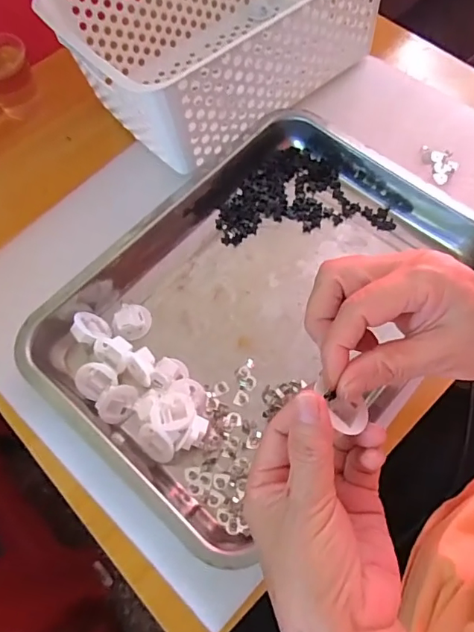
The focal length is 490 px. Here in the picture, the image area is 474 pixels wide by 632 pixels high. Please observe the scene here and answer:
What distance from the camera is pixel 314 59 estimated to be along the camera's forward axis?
0.506 m

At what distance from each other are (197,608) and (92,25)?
1.899 ft

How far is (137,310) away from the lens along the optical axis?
452mm

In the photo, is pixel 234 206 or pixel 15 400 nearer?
pixel 15 400

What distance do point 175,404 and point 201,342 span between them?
0.225 feet

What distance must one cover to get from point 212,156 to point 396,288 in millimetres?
334

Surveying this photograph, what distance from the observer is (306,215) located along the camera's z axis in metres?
0.484

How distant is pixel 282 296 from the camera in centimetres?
45.1

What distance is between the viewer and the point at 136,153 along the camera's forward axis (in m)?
0.548

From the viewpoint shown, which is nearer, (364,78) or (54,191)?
(364,78)

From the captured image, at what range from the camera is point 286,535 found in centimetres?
23.7

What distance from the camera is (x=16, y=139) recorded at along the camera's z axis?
606 mm

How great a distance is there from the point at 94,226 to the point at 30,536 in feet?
1.726

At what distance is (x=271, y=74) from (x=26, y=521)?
2.403 ft

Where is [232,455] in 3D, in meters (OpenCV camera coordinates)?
(-0.001, 0.113, 0.394)

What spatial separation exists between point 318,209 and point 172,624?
0.379 meters

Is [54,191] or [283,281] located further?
[54,191]

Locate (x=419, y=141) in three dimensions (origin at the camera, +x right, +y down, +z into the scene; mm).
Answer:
(196, -186, 503)

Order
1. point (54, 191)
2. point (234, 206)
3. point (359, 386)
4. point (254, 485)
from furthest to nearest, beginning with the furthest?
point (54, 191) → point (234, 206) → point (254, 485) → point (359, 386)

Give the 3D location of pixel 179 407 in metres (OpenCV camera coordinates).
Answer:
(-0.044, 0.074, 0.397)

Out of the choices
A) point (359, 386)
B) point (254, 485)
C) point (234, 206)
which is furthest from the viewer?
point (234, 206)

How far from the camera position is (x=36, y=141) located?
0.614 metres

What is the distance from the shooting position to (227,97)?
46.9 centimetres
